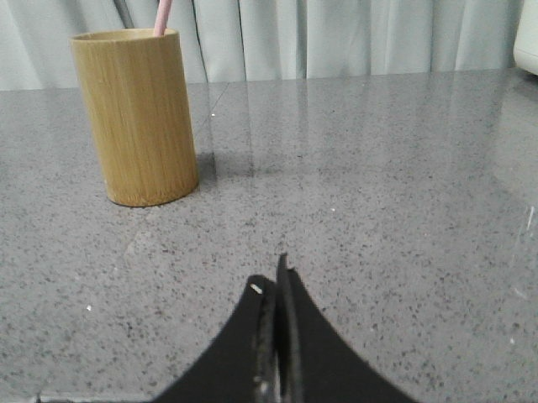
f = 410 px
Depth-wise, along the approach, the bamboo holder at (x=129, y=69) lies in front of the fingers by 208 mm.
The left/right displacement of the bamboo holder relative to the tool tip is 101 mm left.
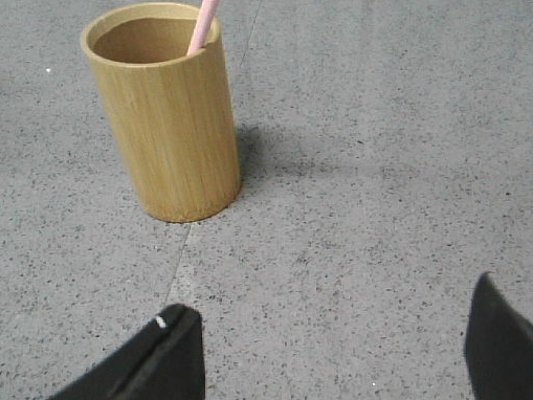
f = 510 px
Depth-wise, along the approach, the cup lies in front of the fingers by 207 mm.
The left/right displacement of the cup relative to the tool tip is 95 mm left.
